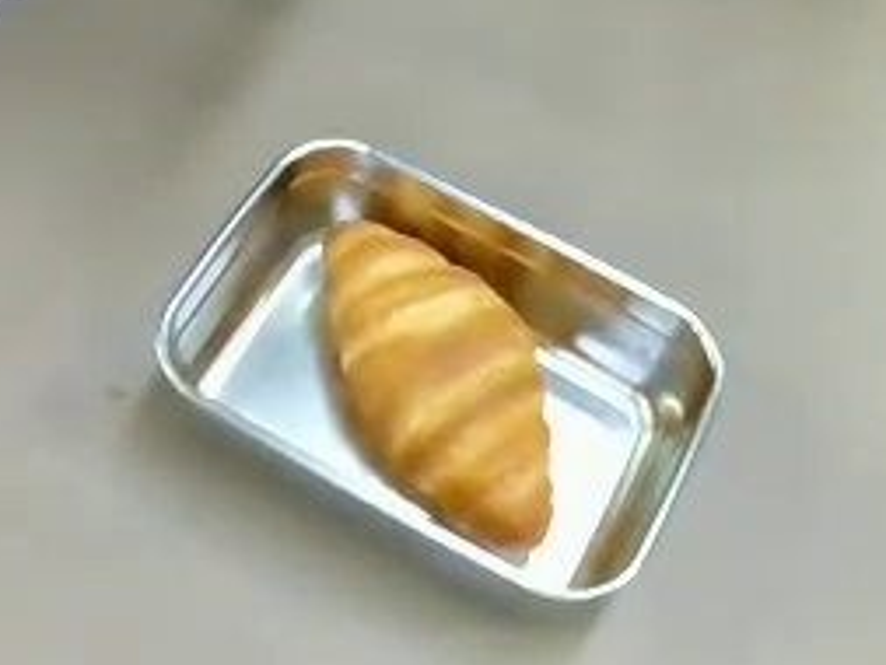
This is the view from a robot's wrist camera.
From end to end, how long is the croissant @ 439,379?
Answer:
0.111 meters
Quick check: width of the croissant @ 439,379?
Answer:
0.073 meters
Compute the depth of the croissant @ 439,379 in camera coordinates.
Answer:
0.450 meters
